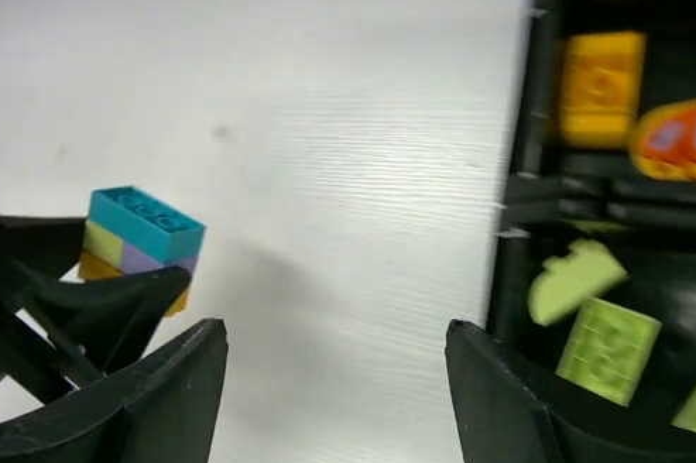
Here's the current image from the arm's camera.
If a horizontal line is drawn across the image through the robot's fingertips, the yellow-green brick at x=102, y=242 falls above it.
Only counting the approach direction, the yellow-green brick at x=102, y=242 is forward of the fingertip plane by 5.5 inches.
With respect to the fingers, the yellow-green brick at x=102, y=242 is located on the left.
